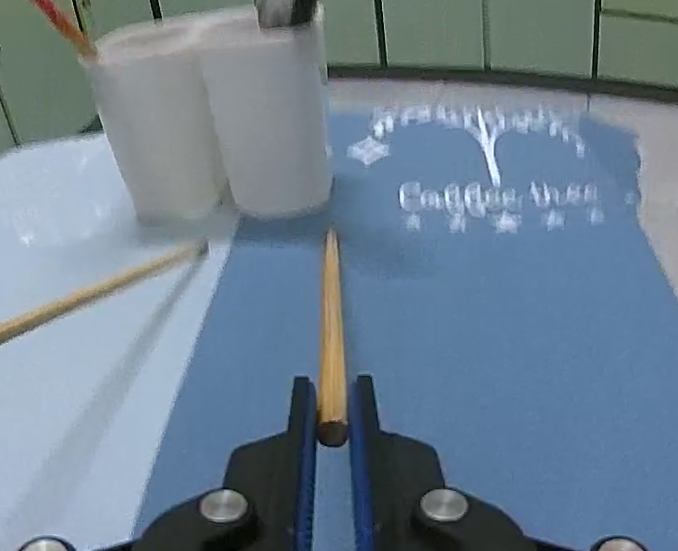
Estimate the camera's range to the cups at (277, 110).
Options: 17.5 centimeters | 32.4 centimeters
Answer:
32.4 centimeters
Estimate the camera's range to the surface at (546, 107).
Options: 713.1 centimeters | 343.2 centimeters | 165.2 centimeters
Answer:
165.2 centimeters
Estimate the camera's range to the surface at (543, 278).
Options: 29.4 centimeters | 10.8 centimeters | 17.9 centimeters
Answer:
29.4 centimeters
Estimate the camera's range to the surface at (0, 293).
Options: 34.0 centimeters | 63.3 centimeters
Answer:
34.0 centimeters
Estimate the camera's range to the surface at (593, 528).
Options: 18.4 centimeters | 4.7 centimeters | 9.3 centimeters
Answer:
18.4 centimeters
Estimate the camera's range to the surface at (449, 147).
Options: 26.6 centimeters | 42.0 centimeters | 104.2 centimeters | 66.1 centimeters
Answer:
42.0 centimeters
